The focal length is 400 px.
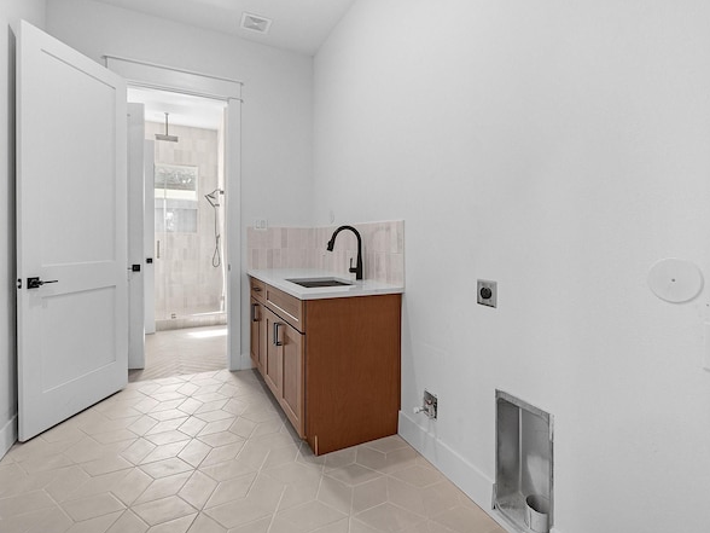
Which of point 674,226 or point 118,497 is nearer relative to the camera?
point 674,226

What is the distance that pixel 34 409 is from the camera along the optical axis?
2302mm

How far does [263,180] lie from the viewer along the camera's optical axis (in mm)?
3479

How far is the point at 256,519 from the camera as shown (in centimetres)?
160

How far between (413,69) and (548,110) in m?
0.99

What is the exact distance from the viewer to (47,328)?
241cm

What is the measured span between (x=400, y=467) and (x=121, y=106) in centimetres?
297

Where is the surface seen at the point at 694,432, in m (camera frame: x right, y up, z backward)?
(0.84, -0.41, -0.98)

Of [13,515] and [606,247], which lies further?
[13,515]

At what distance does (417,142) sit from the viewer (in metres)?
2.08

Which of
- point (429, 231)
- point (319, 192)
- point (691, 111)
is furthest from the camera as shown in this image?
point (319, 192)

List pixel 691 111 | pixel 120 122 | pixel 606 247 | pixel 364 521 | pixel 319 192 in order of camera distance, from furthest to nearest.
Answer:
pixel 319 192, pixel 120 122, pixel 364 521, pixel 606 247, pixel 691 111

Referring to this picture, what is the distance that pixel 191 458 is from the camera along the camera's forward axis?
205cm

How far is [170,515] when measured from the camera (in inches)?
64.1

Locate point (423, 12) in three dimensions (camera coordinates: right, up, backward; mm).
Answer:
(351, 1298, -2013)

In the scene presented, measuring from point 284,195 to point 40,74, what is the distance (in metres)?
1.77

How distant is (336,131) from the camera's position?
312 cm

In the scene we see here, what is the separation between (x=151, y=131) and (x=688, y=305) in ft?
19.1

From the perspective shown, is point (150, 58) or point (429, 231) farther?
point (150, 58)

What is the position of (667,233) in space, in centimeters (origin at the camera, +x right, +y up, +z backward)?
(81, 9, -102)

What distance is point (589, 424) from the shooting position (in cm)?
123

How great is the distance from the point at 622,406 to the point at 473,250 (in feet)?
2.57

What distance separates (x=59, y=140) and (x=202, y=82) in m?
1.23
